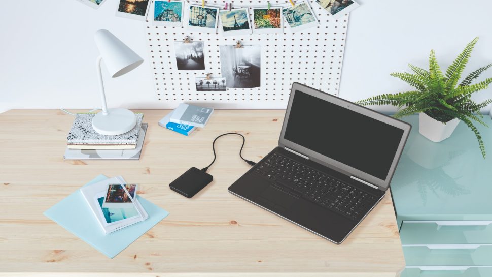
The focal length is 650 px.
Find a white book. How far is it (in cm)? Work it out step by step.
Pixel: (111, 214)
Endpoints: (82, 187), (134, 223)
Span in pixels = √((134 − 82)² + (223 − 187)²) = 63 px
Actual span ≈ 16.7 cm
Depth = focal length × actual span / span in pixels = 650 × 16.7 / 63 = 172.3 cm
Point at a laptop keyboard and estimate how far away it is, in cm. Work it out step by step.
Pixel: (316, 186)
Endpoints: (260, 163), (367, 208)
Span in pixels = √((367 − 260)² + (208 − 163)²) = 116 px
Actual span ≈ 31.7 cm
Depth = focal length × actual span / span in pixels = 650 × 31.7 / 116 = 177.6 cm
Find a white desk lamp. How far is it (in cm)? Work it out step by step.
Pixel: (115, 69)
Endpoints: (111, 33), (113, 134)
Span in pixels = √((113 − 111)² + (134 − 33)²) = 101 px
Actual span ≈ 27.7 cm
Depth = focal length × actual span / span in pixels = 650 × 27.7 / 101 = 178.3 cm
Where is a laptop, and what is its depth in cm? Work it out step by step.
Pixel: (326, 163)
Endpoints: (260, 206), (396, 119)
Span in pixels = √((396 − 260)² + (206 − 119)²) = 161 px
Actual span ≈ 44.1 cm
Depth = focal length × actual span / span in pixels = 650 × 44.1 / 161 = 178.0 cm
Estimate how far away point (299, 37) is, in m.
1.98
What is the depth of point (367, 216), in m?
1.70
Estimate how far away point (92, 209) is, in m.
1.71
